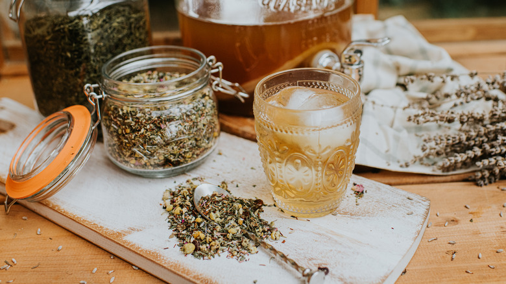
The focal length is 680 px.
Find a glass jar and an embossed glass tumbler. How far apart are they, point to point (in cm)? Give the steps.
Glass jar: pixel (159, 109), depth: about 55.5 cm
Embossed glass tumbler: pixel (307, 137), depth: about 49.0 cm
Difference in the image plane: about 11.7 cm
Depth difference = 55.5 - 49.0 = 6.5 cm
Straight-line distance = sqrt(difference in the image plane^2 + depth difference^2) = sqrt(11.7^2 + 6.5^2) = 13.4 cm
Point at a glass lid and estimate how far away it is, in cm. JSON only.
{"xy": [50, 155], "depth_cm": 53.9}
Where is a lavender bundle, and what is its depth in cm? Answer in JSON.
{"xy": [470, 129], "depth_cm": 60.1}
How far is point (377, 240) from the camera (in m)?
0.499
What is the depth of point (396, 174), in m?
0.597
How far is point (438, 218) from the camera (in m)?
0.540
